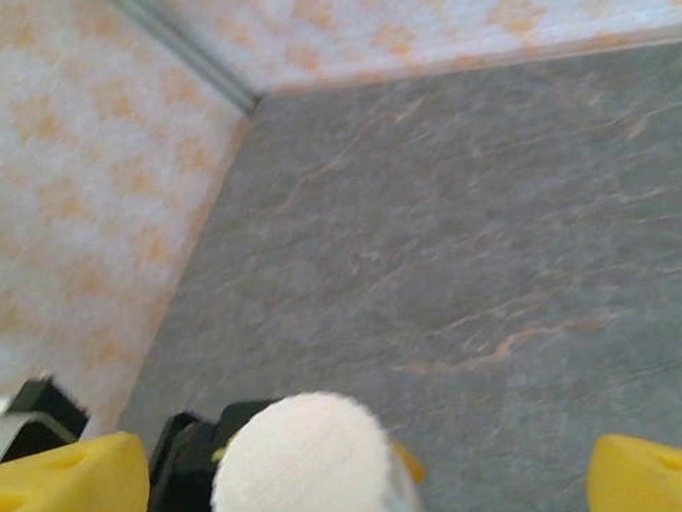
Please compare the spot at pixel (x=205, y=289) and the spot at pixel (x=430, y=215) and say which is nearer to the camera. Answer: The spot at pixel (x=430, y=215).
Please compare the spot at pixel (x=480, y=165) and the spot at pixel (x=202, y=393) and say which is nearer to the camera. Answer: The spot at pixel (x=480, y=165).
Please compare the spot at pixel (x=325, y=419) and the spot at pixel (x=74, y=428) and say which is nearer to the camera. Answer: The spot at pixel (x=325, y=419).
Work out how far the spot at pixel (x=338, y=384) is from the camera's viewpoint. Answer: 48.9 centimetres.
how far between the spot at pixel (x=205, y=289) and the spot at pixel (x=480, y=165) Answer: 36.2 centimetres.
